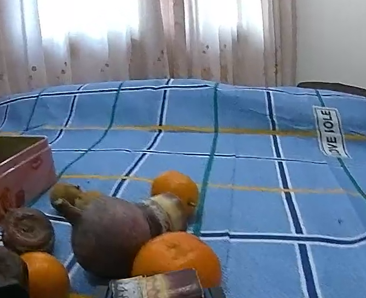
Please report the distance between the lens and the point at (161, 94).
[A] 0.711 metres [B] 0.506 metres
[B]
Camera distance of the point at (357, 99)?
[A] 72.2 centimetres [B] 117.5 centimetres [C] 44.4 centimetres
[C]
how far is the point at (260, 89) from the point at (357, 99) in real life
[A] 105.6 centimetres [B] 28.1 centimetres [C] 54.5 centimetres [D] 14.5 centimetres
[D]
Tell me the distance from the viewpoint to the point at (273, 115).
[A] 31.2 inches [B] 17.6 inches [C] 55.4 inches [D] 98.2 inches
[B]
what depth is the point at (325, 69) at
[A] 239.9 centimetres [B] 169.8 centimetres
[A]
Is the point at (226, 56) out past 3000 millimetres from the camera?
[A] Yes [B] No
[B]
